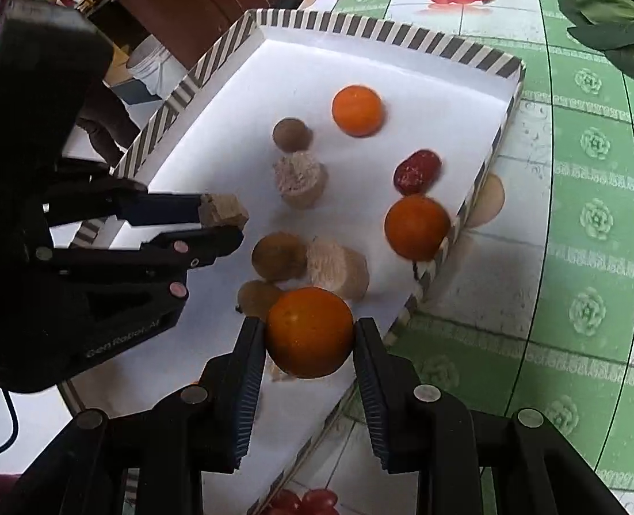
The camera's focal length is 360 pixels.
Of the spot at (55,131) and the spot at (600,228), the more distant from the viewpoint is the spot at (600,228).
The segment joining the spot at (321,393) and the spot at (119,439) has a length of 4.7 inches.
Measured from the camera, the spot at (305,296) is 4.7 inches away.
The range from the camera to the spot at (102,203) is 6.0 inches.
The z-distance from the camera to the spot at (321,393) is 6.7 inches.
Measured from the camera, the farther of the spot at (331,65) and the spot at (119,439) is the spot at (331,65).
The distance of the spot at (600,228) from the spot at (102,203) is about 10.0 inches.
